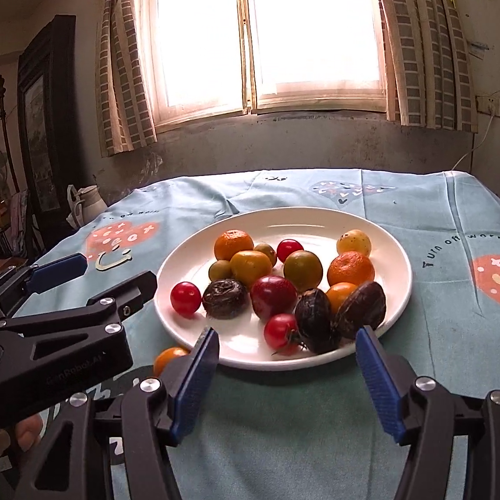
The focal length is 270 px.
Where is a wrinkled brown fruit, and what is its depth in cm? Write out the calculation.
Pixel: (366, 306)
Edges: (340, 334), (383, 291)
Apparent size = √((383 − 340)² + (334 − 291)²) = 61 px
True size ≈ 4.0 cm
Distance from the camera = focal length × true size ÷ apparent size = 270 × 4.0 ÷ 61 = 17.7 cm
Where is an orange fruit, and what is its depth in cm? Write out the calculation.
Pixel: (349, 266)
Edges: (327, 268), (373, 268)
Apparent size = 373 − 327 = 46 px
True size ≈ 4.2 cm
Distance from the camera = focal length × true size ÷ apparent size = 270 × 4.2 ÷ 46 = 24.7 cm
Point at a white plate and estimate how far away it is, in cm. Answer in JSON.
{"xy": [318, 229], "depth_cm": 34.8}
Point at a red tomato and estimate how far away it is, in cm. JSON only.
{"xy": [186, 298], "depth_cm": 22.7}
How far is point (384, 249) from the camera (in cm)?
28.2
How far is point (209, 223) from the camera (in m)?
0.42
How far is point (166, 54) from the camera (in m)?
0.92
